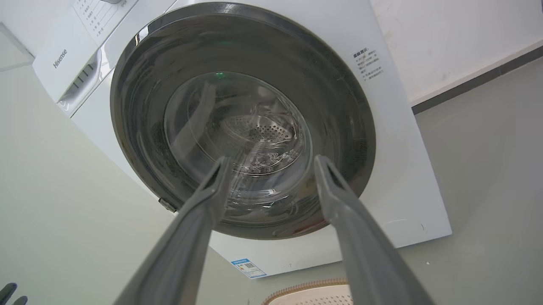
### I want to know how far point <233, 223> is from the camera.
20.4 inches

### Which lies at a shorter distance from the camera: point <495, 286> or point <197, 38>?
point <197, 38>

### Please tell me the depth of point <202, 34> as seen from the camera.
11.9 inches

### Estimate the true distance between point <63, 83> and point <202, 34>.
14.7 inches

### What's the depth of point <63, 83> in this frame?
17.1 inches

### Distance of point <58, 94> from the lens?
17.6 inches

